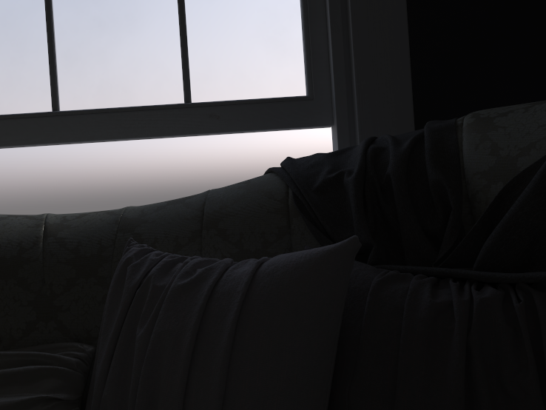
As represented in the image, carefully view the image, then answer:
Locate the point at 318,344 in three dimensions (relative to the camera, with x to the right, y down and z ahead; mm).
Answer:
(77, 237, 1120)

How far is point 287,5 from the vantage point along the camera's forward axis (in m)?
2.15

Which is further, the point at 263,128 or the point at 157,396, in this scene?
the point at 263,128

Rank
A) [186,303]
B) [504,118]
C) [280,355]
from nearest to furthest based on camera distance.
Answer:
[280,355]
[186,303]
[504,118]

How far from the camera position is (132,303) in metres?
1.26

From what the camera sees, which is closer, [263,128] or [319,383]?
[319,383]

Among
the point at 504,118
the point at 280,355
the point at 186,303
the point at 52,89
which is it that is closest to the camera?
the point at 280,355

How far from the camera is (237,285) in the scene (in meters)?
1.17

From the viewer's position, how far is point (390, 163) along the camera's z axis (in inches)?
57.3

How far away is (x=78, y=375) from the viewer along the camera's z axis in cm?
132

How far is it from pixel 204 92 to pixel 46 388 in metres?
1.15

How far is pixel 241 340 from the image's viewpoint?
3.63 ft

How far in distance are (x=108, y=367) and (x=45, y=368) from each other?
163mm

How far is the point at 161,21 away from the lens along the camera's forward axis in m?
2.12

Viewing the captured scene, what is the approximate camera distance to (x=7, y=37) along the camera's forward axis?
2085 mm

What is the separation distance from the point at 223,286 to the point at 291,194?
0.42 metres

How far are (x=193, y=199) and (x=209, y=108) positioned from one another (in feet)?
1.86

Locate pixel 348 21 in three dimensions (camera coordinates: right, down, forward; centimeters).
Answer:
(24, -58, 210)

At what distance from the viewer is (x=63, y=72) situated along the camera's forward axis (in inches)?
82.7

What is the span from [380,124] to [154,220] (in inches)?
33.3

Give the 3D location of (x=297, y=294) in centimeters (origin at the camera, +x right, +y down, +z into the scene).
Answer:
(4, 15, 113)

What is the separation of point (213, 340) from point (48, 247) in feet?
1.94

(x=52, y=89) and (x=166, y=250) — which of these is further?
(x=52, y=89)
